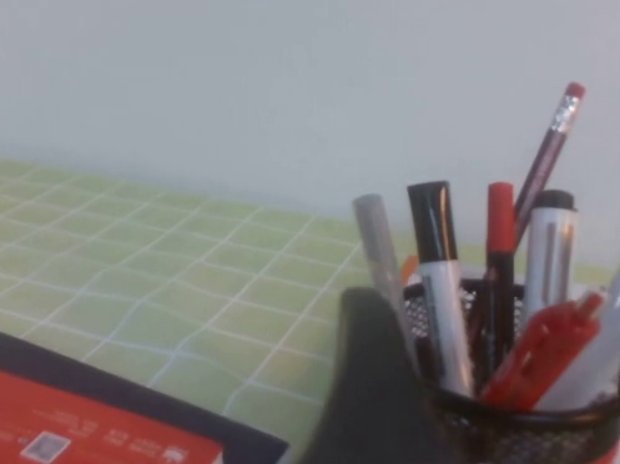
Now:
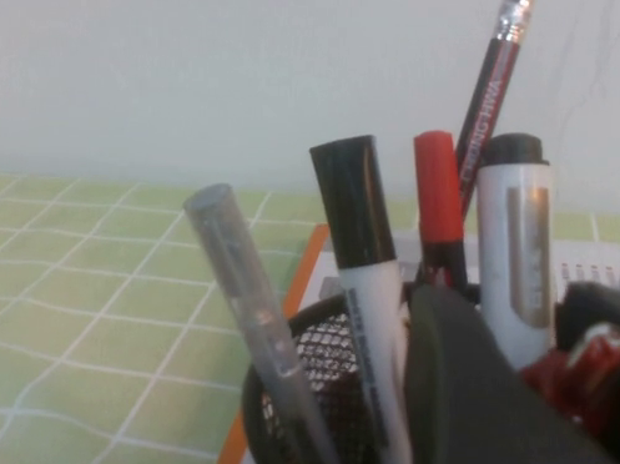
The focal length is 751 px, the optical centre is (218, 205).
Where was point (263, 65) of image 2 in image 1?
[381, 123]
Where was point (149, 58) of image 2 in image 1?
[287, 107]
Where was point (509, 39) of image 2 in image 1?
[560, 130]
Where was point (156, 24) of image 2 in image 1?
[298, 81]
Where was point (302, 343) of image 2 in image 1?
[404, 306]
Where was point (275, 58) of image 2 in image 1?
[391, 118]
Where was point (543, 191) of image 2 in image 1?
[570, 227]
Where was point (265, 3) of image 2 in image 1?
[389, 74]
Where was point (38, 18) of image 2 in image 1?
[203, 66]
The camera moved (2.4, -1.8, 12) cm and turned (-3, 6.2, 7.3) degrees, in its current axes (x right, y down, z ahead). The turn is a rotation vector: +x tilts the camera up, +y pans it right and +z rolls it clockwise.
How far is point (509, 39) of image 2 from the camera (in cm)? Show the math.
In image 1: (560, 130)
Lens distortion: small
Corrected for the turn = (560, 130) rotated by (3, -6.2, -7.3) degrees = (454, 58)
Disparity in x = 454 - 509 = -55 px
Pixels from centre = 454 - 218 = 236 px
Depth = (focal length · move right - pixels from centre · move ahead) / disparity = (751 · 2.4 - 236 · 12) / (-55) = (1802.4 - 2832) / (-55) = -1029.6 / (-55) = 18.7 cm
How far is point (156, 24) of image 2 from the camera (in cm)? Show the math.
In image 1: (298, 81)
Lens distortion: small
Corrected for the turn = (298, 81) rotated by (3, -6.2, -7.3) degrees = (198, 37)
Disparity in x = 198 - 156 = 42 px
Pixels from centre = 198 - 218 = -20 px
Depth = (focal length · move right - pixels from centre · move ahead) / disparity = (751 · 2.4 - (-20) · 12) / 42 = (1802.4 - (-240)) / 42 = 2042.4 / 42 = 48.6 cm
